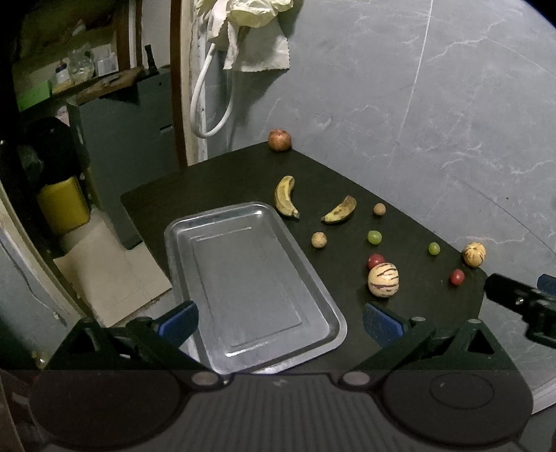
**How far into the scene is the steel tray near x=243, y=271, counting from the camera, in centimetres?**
Roughly 39.7 centimetres.

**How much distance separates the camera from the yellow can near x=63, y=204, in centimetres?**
Roughly 118.6 centimetres.

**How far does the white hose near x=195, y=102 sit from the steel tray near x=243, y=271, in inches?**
Roughly 20.2 inches.

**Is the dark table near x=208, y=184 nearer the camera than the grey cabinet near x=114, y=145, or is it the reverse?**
The dark table.

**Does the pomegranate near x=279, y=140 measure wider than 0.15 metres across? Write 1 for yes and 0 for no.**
0

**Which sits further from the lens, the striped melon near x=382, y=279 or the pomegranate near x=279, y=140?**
The pomegranate.

